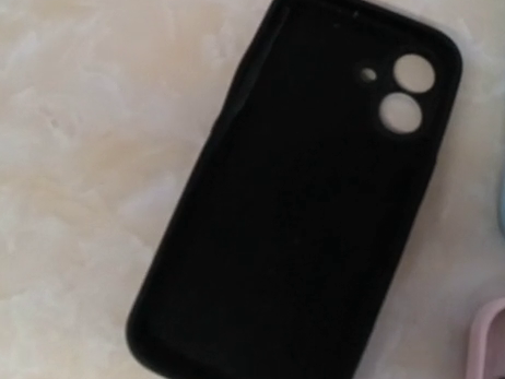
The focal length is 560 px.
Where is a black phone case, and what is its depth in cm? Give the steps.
Pixel: (261, 295)
Opposite edges: (198, 161), (403, 246)
Apparent size = sqrt((403 - 198)^2 + (246 - 161)^2) = 222 px
Real size: about 7.8 cm
Distance from the camera = focal length * real size / apparent size = 560 * 7.8 / 222 = 19.7 cm
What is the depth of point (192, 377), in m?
0.178
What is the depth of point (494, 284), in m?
0.186
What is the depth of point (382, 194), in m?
0.192
